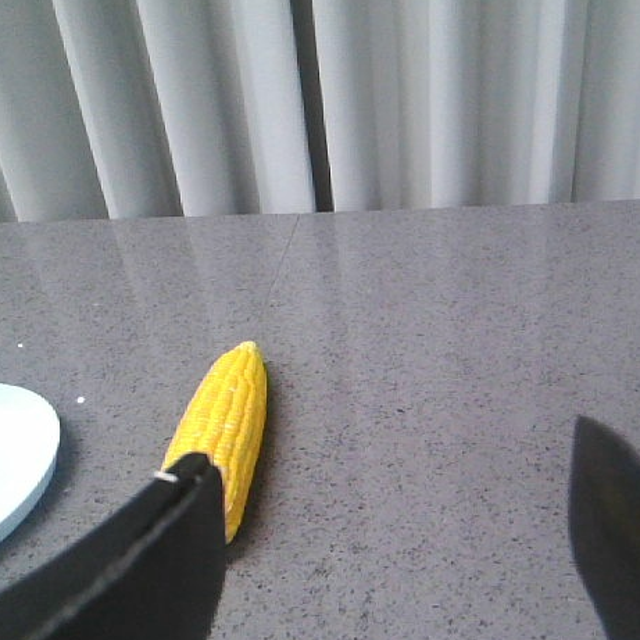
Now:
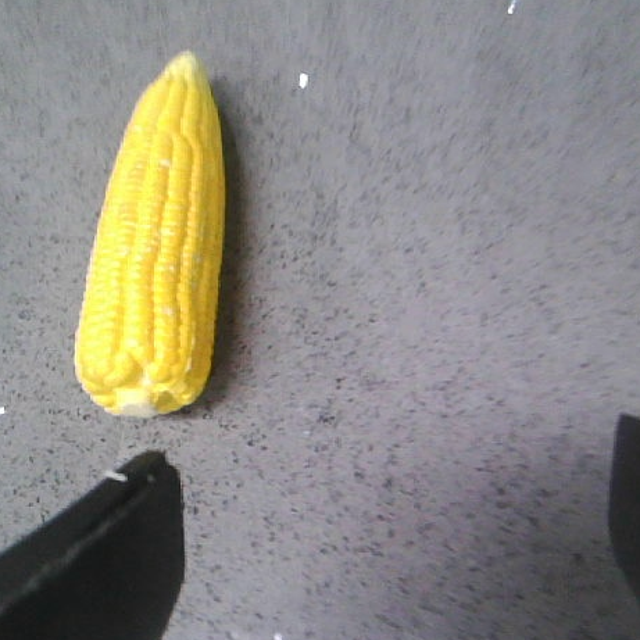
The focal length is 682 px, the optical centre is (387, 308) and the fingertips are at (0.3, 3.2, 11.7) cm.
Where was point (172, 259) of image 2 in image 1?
[229, 441]
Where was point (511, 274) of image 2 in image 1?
[464, 481]
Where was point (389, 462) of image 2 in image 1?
[366, 601]
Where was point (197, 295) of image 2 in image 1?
[242, 468]
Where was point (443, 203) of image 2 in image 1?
[417, 437]
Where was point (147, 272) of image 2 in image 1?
[213, 445]
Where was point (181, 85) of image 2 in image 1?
[246, 354]
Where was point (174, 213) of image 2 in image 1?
[234, 416]
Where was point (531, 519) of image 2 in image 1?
out of view
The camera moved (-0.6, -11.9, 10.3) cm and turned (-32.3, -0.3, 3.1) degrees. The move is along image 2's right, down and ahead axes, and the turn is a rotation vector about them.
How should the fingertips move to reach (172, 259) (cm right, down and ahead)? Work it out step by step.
Same point in image 1: (229, 441)
Lens distortion: small
Without the rotation = (229, 441) rotated by (32.3, 0.3, -3.1) degrees = (222, 52)
Disparity in y = 52 - 259 = -207 px
Pixels from centre = 52 - 308 = -256 px
Depth = (focal length × move down - pixels from centre × move ahead) / disparity = (682 × (-11.9) - (-256) × 10.3) / (-207) = (-8115.8 - (-2636.8)) / (-207) = -5479 / (-207) = 26.5 cm
Right of the camera = (x - centre x) × depth / focal length = (172 - 387) × 26.5 / 682 = -8.4 cm
Down from the camera = (y - centre y) × depth / focal length = (259 - 308) × 26.5 / 682 = -1.9 cm
Offset = (right, down, depth) - fingertips = (-8.4, -1.9, 26.5) - (0.3, 3.2, 11.7) = (-8.7, -5.1, 14.8) cm
If I closed now, would that point be between the fingertips? no
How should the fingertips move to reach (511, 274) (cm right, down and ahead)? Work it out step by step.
Same point in image 1: (464, 481)
Lens distortion: small
Without the rotation = (464, 481) rotated by (32.3, 0.3, -3.1) degrees = (468, 81)
Disparity in y = 81 - 274 = -193 px
Pixels from centre = 81 - 308 = -227 px
Depth = (focal length × move down - pixels from centre × move ahead) / disparity = (682 × (-11.9) - (-227) × 10.3) / (-193) = (-8115.8 - (-2338.1)) / (-193) = -5777.7 / (-193) = 29.9 cm
Right of the camera = (x - centre x) × depth / focal length = (511 - 387) × 29.9 / 682 = 5.4 cm
Down from the camera = (y - centre y) × depth / focal length = (274 - 308) × 29.9 / 682 = -1.5 cm
Offset = (right, down, depth) - fingertips = (5.4, -1.5, 29.9) - (0.3, 3.2, 11.7) = (5.1, -4.7, 18.2) cm
If I closed now, would that point be between the fingertips? no
